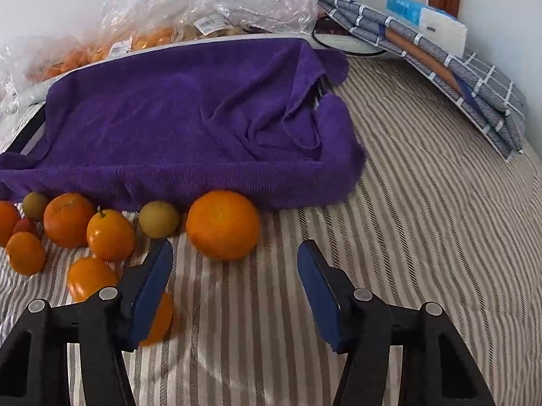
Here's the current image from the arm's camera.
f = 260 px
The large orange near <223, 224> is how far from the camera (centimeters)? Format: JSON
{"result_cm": 12.9}

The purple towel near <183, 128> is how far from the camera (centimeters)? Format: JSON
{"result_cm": 21.8}

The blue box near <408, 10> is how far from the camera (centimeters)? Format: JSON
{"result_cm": 25.2}

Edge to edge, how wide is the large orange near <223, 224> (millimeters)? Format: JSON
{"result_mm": 41}

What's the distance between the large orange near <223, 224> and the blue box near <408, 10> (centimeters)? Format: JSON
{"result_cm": 39.7}

